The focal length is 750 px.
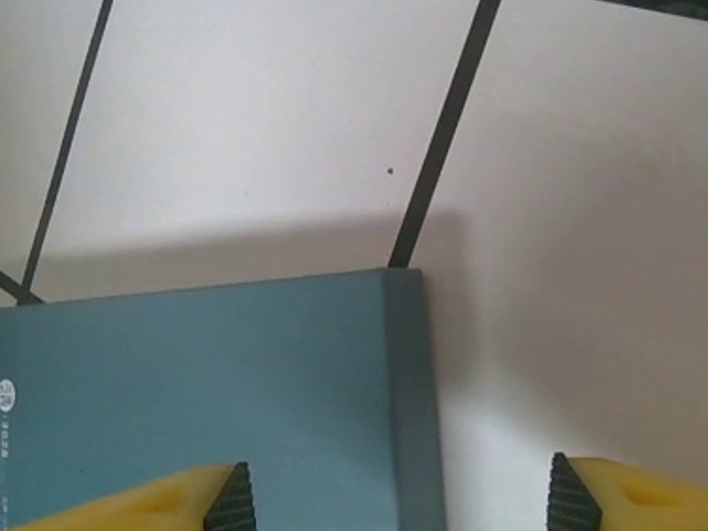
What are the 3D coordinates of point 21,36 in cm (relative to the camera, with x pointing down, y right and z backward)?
(-6.1, -8.8, -19.8)

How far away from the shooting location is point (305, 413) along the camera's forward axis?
0.122 meters

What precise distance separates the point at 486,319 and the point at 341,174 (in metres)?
0.039

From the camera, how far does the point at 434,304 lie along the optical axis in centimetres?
12.7

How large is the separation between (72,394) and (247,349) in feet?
0.161

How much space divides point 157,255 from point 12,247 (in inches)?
2.14

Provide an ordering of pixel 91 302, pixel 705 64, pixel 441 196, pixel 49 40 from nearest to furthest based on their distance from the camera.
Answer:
pixel 705 64 → pixel 441 196 → pixel 91 302 → pixel 49 40

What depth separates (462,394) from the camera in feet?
0.405

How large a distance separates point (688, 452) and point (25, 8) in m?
0.189

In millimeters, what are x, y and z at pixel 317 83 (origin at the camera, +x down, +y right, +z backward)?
(-35, -7, -142)

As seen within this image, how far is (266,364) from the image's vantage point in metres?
0.127

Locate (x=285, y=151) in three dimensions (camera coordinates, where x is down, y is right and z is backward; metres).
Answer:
(-0.022, -0.013, -0.146)

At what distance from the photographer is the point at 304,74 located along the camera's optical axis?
144 millimetres

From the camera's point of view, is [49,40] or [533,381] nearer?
[533,381]

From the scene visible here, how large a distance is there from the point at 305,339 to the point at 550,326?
39mm

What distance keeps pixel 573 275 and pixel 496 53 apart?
39 millimetres

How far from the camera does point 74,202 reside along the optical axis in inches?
7.16

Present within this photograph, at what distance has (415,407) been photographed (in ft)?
0.389

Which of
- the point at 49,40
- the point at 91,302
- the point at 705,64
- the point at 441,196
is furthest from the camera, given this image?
the point at 49,40

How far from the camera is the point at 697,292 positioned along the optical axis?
0.340 feet

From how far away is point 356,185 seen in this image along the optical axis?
137mm

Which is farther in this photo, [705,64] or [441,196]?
[441,196]

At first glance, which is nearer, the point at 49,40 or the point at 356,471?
the point at 356,471
